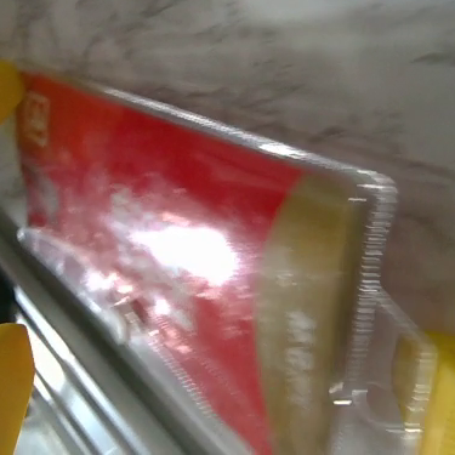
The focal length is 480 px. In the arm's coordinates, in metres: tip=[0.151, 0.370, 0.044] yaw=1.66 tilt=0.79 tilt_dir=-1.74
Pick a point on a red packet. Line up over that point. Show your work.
Red packet: pixel (217, 243)
Spot straight below the gripper: (270, 316)
Offset right in the picture ≈ -0.017 m
Offset up in the picture ≈ 0.013 m
Picture right, in the arm's axes = (cos(yaw), sin(yaw)) = (cos(1.66), sin(1.66)) = (-0.089, 0.996)
Picture up, in the arm's axes = (-sin(yaw), cos(yaw)) = (-0.996, -0.089)
Move = offset right · picture right + offset up · picture up = -0.017 · (-0.089, 0.996) + 0.013 · (-0.996, -0.089) = (-0.011, -0.018) m
Goal = tip + move = (0.151, 0.370) + (-0.011, -0.018) = (0.140, 0.352) m
Length of the move = √((-0.011)² + (-0.018)²) = 0.021 m
Lined up already (within 0.02 m)? 0.021 ≥ 0.02, so no
